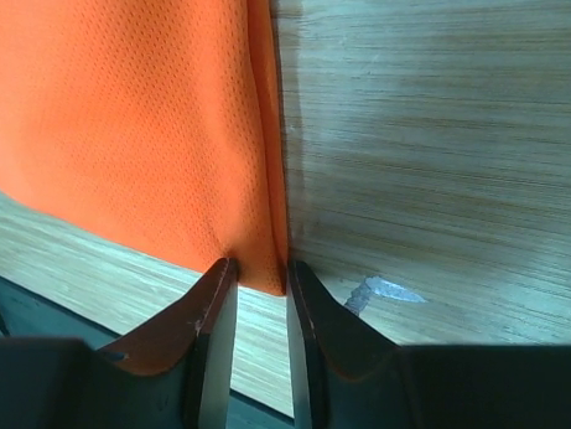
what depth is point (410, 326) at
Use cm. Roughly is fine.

14 centimeters

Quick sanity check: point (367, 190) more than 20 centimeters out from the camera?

No

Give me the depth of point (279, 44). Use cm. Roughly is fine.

11 centimeters

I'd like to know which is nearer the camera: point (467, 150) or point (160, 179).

Point (467, 150)

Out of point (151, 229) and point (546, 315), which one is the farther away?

Point (151, 229)

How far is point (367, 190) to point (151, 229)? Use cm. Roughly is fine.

8 centimeters

